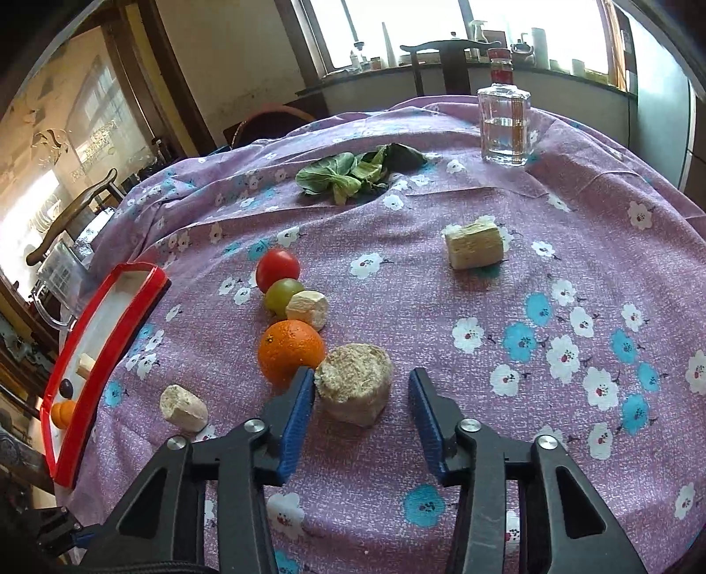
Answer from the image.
more distant: the surface at (218, 186) or the surface at (457, 88) ... surface at (457, 88)
the surface at (200, 381) depth estimate (cm) ... 16
the surface at (380, 199) z-depth (cm) ... 23
the surface at (203, 278) depth from viewpoint (cm) ... 24
the surface at (218, 186) / the surface at (203, 278) distance (cm) ... 23
closer to camera (the surface at (414, 111) vs the surface at (445, 172)) ... surface at (445, 172)
